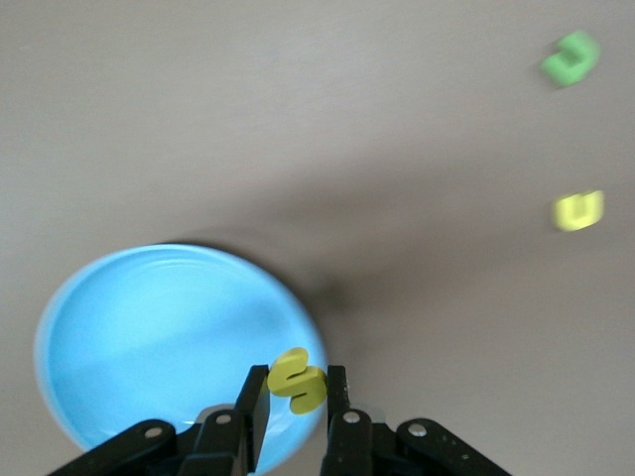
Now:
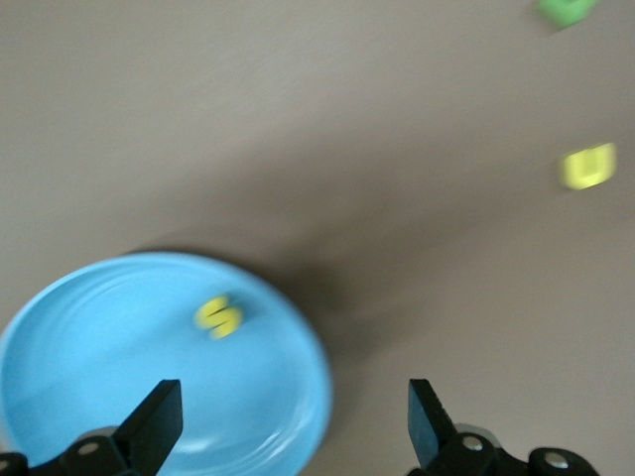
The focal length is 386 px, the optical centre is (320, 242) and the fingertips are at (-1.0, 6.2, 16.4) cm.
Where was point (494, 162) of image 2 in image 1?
[493, 198]
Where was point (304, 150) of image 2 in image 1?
[324, 172]
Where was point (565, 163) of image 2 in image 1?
[558, 205]
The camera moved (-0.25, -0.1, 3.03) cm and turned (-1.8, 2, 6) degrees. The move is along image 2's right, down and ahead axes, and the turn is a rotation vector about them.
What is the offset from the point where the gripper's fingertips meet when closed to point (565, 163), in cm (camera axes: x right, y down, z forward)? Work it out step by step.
Match in image 1: (558, 205)
Lens distortion: small
Without the rotation = (558, 205) rotated by (1.8, -2, -6) degrees = (535, 170)
Disparity in x = 535 - 565 = -30 px
Pixels from centre = 535 - 320 = 215 px
Depth = (focal length * move right - pixels from centre * move ahead) / disparity = (386 * (-0.25) - 215 * 3.03) / (-30) = (-96.5 - 651.45) / (-30) = -747.95 / (-30) = 24.9 cm
Right of the camera: about 16.0 cm
Down from the camera: about -5.2 cm
From the fingertips = (right, down, depth) - fingertips = (16.0, -5.2, 24.9) - (-1.0, 6.2, 16.4) = (17.0, -11.4, 8.5) cm
If I closed now, would that point be between the fingertips? no
